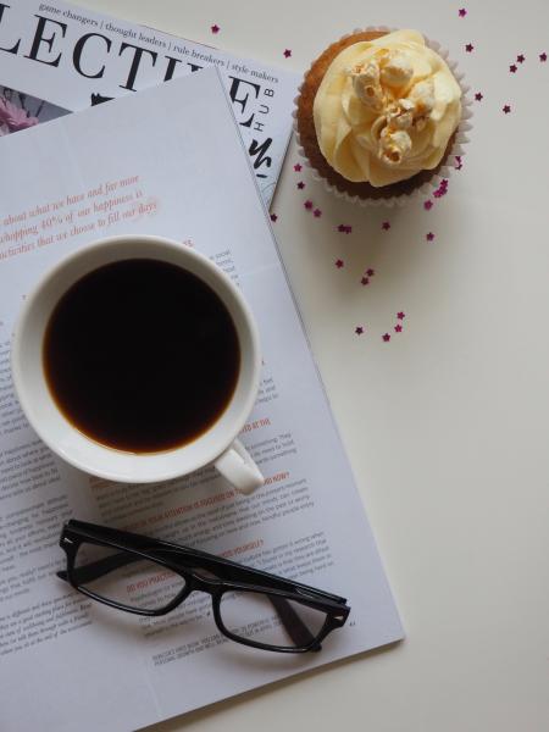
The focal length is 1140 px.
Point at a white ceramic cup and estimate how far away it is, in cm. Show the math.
Position in the image: (115, 459)
Endpoints: (42, 281), (254, 488)
Span in pixels = √((254 - 42)² + (488 - 281)²) = 296 px
True span ≈ 12.3 cm
Distance from the camera = focal length × true span / span in pixels = 1140 × 12.3 / 296 = 47.4 cm
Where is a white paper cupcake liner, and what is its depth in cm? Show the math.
Position in the image: (441, 172)
Endpoints: (333, 194), (467, 87)
Span in pixels = √((467 - 333)² + (194 - 87)²) = 171 px
True span ≈ 7.6 cm
Distance from the camera = focal length × true span / span in pixels = 1140 × 7.6 / 171 = 50.7 cm
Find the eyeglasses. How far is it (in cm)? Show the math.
Position in the image: (199, 571)
Endpoints: (60, 544), (338, 627)
Span in pixels = √((338 - 60)² + (627 - 544)²) = 290 px
True span ≈ 13.2 cm
Distance from the camera = focal length × true span / span in pixels = 1140 × 13.2 / 290 = 51.9 cm
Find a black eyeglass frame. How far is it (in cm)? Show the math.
Position in the image: (199, 582)
Endpoints: (60, 541), (345, 619)
Span in pixels = √((345 - 60)² + (619 - 541)²) = 295 px
True span ≈ 13.2 cm
Distance from the camera = focal length × true span / span in pixels = 1140 × 13.2 / 295 = 51.0 cm
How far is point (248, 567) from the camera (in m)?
0.51
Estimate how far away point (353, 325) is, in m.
0.53
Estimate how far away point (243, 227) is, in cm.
51.4
